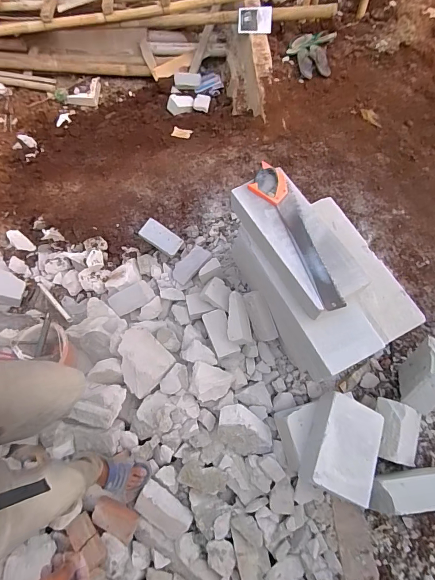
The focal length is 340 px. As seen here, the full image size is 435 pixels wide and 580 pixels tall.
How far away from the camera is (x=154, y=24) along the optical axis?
2214mm

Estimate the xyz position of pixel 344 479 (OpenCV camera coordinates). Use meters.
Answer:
(0.390, 0.578, 1.052)

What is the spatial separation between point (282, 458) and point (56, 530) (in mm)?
802

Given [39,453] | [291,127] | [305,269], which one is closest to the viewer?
[305,269]

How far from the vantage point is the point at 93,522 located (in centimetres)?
120.6

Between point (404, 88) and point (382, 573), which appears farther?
point (404, 88)

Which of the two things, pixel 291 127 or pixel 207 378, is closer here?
pixel 207 378

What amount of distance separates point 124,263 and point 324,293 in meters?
1.09

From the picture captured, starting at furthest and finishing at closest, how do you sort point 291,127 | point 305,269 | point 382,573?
1. point 291,127
2. point 382,573
3. point 305,269

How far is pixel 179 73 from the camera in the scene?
2514 mm

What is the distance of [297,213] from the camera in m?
1.11

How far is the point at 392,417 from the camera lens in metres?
1.19

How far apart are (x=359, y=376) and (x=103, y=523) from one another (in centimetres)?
109.2

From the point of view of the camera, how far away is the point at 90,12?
220.2 centimetres

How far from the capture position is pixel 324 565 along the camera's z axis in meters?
1.17

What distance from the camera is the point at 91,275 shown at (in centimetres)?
176.4

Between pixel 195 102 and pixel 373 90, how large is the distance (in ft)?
3.55

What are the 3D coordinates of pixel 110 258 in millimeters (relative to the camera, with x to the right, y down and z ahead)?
(-554, -166, 1784)

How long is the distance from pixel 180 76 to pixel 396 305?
90.05 inches

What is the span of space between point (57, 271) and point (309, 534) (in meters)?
1.69

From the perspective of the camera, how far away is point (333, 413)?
113.0 centimetres

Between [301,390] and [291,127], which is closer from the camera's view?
[301,390]

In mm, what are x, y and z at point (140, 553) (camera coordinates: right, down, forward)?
(-265, 909, 1187)
